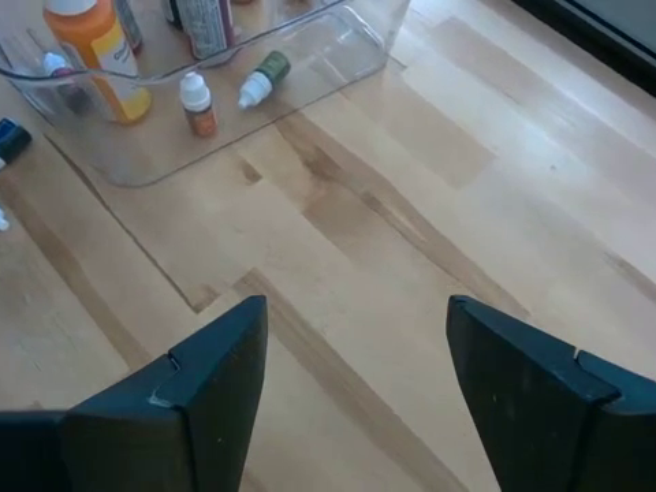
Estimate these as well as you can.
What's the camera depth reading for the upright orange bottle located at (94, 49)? 243 mm
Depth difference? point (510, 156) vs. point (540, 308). 44 mm
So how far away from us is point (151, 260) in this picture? 262 mm
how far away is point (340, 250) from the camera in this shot 273 mm
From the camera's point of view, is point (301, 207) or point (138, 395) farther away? point (301, 207)
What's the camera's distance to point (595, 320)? 265 mm
